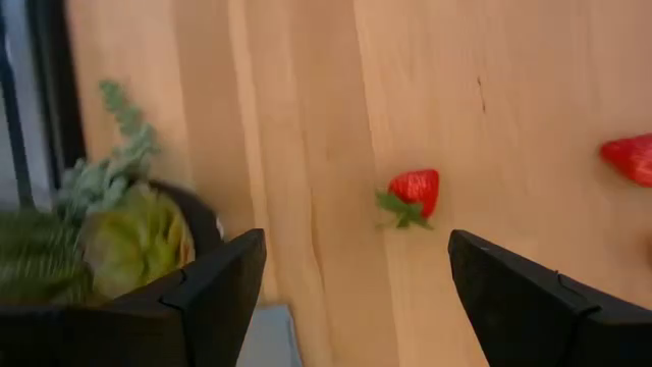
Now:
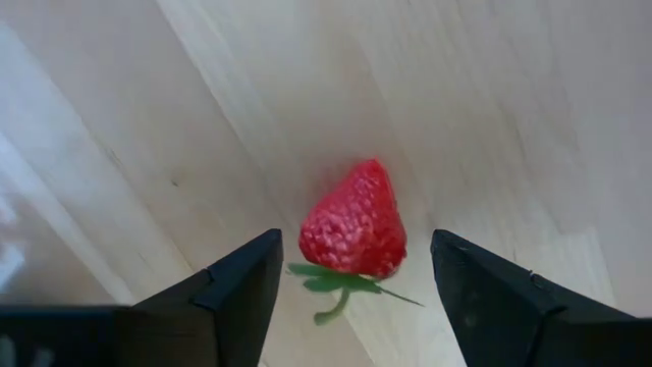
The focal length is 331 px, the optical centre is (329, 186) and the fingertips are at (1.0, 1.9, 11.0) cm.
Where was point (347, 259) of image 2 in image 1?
[415, 196]
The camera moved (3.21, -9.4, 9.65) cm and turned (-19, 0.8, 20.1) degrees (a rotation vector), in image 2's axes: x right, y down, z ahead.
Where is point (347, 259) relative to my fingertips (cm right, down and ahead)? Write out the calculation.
Same point in image 1: (415, 196)
Lens distortion: small
Corrected for the turn = (415, 196) rotated by (19, -0.8, -20.1) degrees = (393, 54)
Parallax in y = 54 − 259 = -205 px
Pixels from centre = 54 − 186 = -132 px
Depth = (focal length × move down − pixels from centre × move ahead) / parallax = (331 × (-9.4) − (-132) × 9.65) / (-205) = (-3111.4 − (-1273.8)) / (-205) = -1837.6 / (-205) = 9.0 cm
Right of the camera = (x − centre x) × depth / focal length = (347 − 329) × 9.0 / 331 = 0.5 cm
Down from the camera = (y − centre y) × depth / focal length = (259 − 186) × 9.0 / 331 = 2.0 cm
From the fingertips = (right, down, depth) − fingertips = (0.5, 2.0, 9.0) − (1.0, 1.9, 11.0) = (-0.5, 0.1, -2.0) cm
Is that point where the fingertips would close? yes
